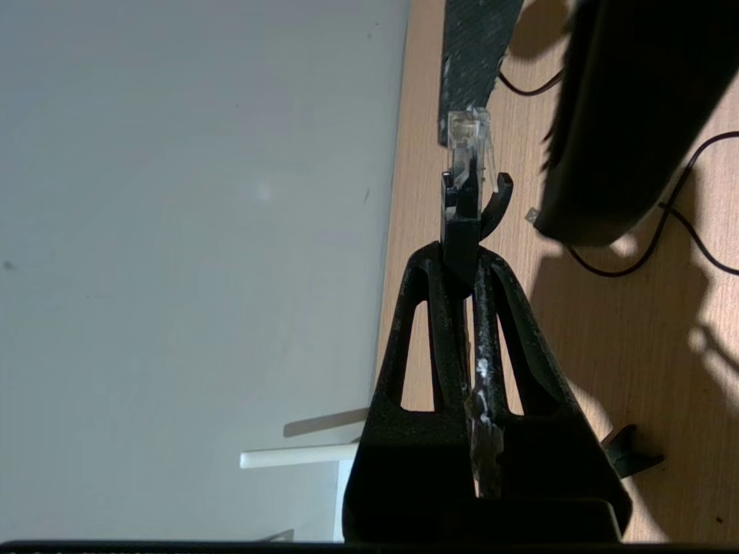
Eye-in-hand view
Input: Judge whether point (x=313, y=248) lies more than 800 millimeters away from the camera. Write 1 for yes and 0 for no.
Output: 0
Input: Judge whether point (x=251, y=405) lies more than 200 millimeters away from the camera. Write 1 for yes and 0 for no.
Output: 1
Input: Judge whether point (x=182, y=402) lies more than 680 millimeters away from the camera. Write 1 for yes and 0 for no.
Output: 0
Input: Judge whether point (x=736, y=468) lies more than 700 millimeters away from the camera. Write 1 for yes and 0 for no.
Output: 0
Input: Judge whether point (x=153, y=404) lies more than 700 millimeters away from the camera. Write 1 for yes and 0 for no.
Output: 0
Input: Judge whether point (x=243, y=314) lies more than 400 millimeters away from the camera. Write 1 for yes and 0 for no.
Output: 1
